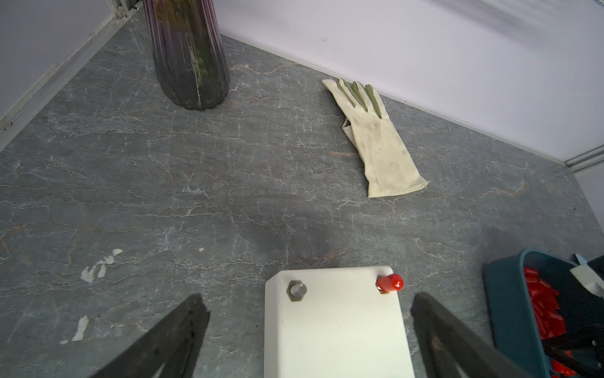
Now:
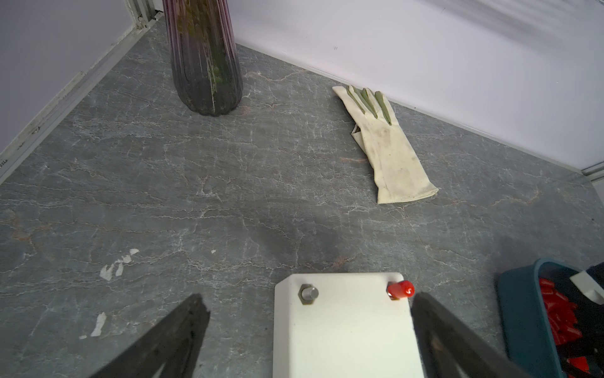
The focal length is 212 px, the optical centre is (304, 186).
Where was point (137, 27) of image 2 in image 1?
[116, 17]
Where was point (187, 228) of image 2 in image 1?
[173, 226]
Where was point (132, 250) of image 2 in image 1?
[115, 251]
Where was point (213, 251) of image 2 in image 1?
[201, 250]
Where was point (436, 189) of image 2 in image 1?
[426, 182]
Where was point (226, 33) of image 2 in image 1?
[210, 23]
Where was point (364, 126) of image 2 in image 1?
[354, 120]
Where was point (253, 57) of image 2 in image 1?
[240, 49]
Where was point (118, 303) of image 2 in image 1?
[101, 306]
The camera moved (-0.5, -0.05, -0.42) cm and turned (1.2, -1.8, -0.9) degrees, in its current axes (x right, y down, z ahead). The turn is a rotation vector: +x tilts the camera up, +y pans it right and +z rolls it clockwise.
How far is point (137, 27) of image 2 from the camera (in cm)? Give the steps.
Match in image 1: (116, 17)
Lens distortion: small, but non-square pixels can throw off triangulation
Estimated depth ≈ 42.4 cm
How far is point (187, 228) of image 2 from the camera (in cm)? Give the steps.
Match in image 1: (173, 226)
Lens distortion: small
Without the rotation = (173, 226) rotated by (-1.2, 1.8, 0.9) degrees = (181, 228)
Shift in x = 181 - 187 = -6 px, too small to triangulate
Estimated depth ≈ 27.1 cm
